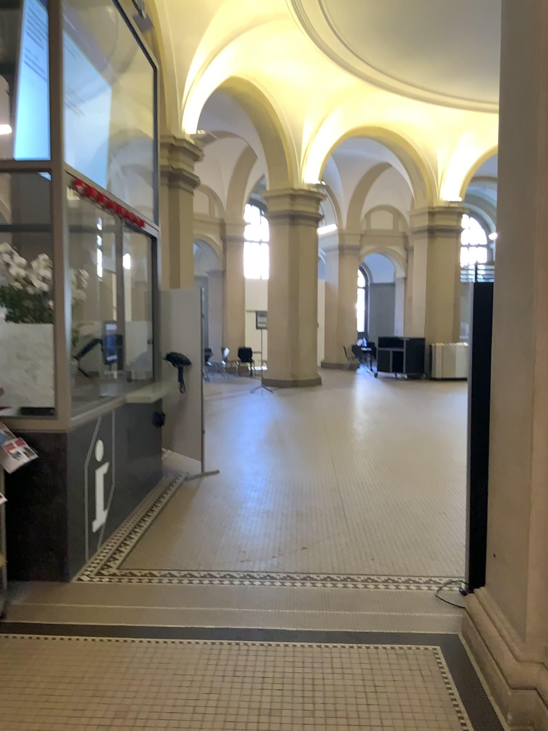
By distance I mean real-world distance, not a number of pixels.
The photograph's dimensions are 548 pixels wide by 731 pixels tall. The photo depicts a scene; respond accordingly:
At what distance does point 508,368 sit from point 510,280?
0.39 metres

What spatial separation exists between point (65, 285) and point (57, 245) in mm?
236

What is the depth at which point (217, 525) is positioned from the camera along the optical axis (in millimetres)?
4531

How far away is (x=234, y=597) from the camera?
11.3ft

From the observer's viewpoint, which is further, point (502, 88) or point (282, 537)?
point (282, 537)

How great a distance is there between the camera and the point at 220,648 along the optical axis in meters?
2.88

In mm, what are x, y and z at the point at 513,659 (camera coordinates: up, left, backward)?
(-1207, -963, -2426)

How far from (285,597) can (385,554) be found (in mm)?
916

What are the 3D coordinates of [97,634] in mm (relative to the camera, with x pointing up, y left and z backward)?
(-1375, 875, -3021)

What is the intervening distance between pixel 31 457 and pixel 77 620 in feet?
3.12

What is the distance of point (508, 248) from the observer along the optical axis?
269cm

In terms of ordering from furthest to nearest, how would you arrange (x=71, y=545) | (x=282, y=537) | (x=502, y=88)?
(x=282, y=537), (x=71, y=545), (x=502, y=88)

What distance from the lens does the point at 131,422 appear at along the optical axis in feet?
16.0

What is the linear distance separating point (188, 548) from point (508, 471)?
2311 millimetres

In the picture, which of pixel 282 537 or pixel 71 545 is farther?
pixel 282 537

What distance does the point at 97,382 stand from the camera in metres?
4.60

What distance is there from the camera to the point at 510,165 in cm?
261

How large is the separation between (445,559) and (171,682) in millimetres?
2058

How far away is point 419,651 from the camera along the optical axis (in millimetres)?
2859

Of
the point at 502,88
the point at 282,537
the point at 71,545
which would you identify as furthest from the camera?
the point at 282,537

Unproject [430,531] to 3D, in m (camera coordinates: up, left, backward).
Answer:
(-1.27, -1.15, -4.43)

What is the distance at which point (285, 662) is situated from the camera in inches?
109
